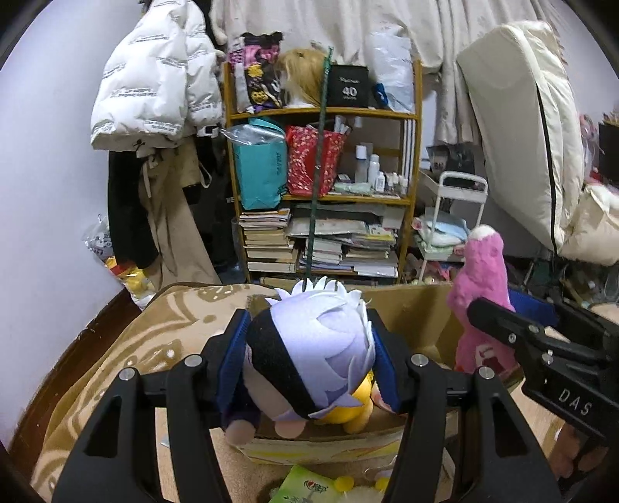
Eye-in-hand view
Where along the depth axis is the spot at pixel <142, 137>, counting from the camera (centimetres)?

Around 52.4 centimeters

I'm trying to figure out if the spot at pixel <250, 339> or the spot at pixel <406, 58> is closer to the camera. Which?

The spot at pixel <250, 339>

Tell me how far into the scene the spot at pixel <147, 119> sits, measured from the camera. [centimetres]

Around 43.2 centimeters

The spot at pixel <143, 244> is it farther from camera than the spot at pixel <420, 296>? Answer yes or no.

Yes

